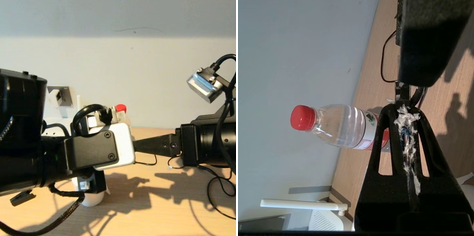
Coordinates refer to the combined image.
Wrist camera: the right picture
the red cap seen at (x=303, y=118) how wide
I need it in cm. No need to be exact. -> 3
Given the white router seen at (x=323, y=220) and the red cap seen at (x=303, y=118), return the one closer to the camera. -> red cap
